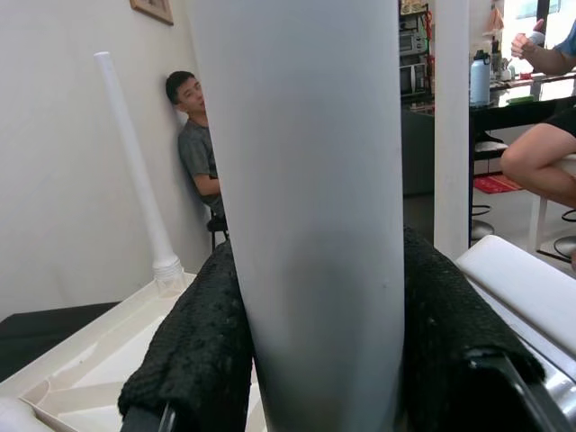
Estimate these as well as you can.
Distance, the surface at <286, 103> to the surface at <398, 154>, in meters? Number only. 0.021
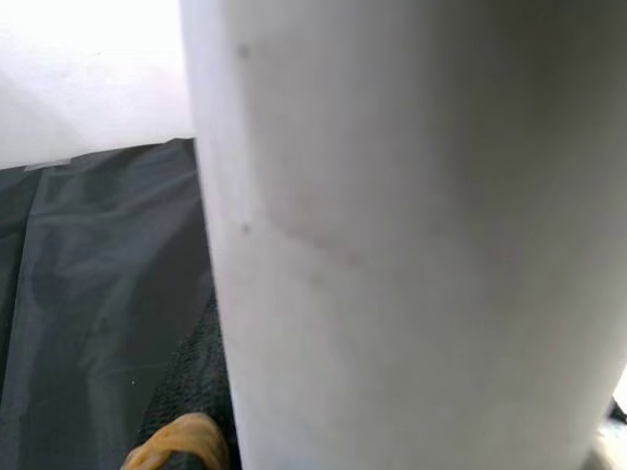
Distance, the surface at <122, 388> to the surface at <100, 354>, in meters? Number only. 0.031
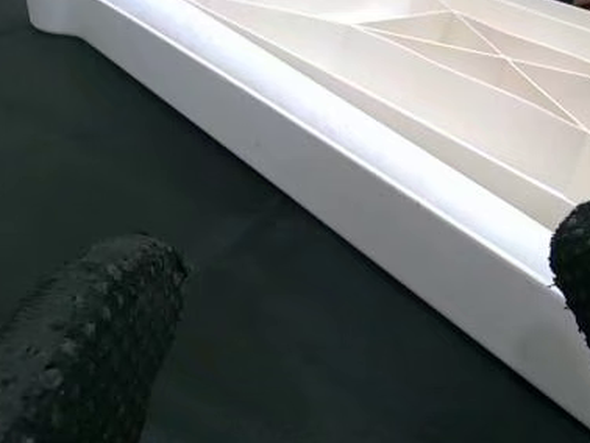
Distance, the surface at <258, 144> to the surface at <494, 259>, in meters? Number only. 0.131
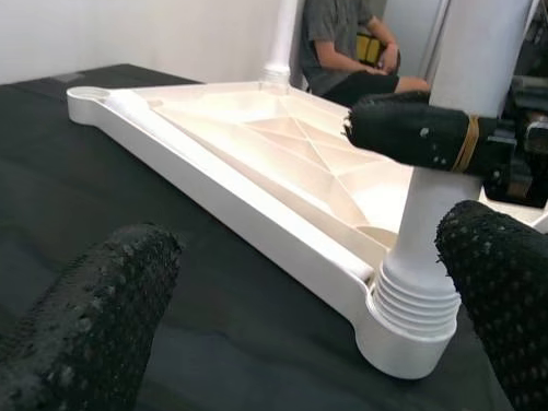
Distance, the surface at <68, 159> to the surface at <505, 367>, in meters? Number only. 0.482
